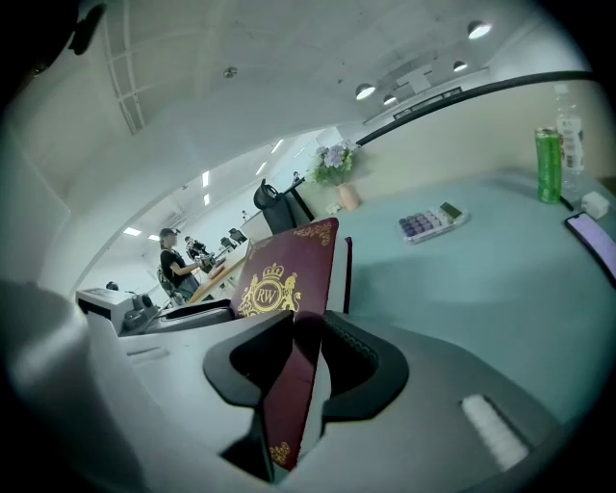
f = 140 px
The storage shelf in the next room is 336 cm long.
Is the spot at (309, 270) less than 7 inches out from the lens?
Yes.
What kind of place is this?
A bright indoor office or workshop
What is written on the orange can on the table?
The can on the table is green, not orange, and its writing is too blurry to read.
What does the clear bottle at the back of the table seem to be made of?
It seems to be made of clear plastic.
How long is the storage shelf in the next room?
The storage shelf is 336 cm long.
